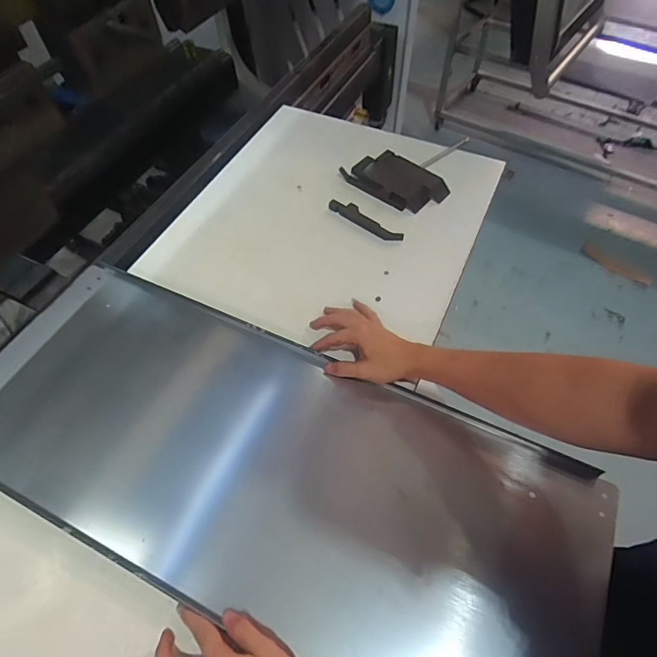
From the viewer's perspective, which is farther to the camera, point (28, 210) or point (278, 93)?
point (278, 93)

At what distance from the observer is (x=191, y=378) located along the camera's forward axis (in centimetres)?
65.2

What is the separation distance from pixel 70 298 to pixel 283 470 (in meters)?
0.439

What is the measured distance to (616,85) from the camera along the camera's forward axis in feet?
6.212

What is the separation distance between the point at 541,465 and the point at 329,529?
10.62 inches

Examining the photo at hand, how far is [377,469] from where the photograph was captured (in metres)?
0.546

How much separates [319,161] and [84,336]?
50.9cm

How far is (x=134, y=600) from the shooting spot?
0.469 metres

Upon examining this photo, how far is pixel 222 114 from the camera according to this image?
129.9 cm

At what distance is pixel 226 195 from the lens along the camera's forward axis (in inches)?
31.01

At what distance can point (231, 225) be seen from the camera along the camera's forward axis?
0.760 m

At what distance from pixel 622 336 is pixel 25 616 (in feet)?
6.284

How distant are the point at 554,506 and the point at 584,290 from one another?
1.559 m

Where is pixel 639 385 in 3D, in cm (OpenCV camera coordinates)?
(27.9, 5.1, 39.8)

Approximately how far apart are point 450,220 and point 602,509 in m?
0.501

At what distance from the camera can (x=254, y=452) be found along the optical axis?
54.2 cm

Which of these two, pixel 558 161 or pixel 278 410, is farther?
pixel 558 161

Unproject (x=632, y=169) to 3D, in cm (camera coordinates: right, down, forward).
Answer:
(143.6, -75.0, 209.2)

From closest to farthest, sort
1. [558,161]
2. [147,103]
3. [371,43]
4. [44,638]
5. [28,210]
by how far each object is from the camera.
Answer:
1. [44,638]
2. [28,210]
3. [147,103]
4. [371,43]
5. [558,161]

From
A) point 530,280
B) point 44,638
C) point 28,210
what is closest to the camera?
point 44,638

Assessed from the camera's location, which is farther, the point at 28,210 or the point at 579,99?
the point at 579,99

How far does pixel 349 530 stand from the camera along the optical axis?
0.508 meters

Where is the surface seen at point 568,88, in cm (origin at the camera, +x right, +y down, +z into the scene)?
(124.5, -124.5, 229.7)
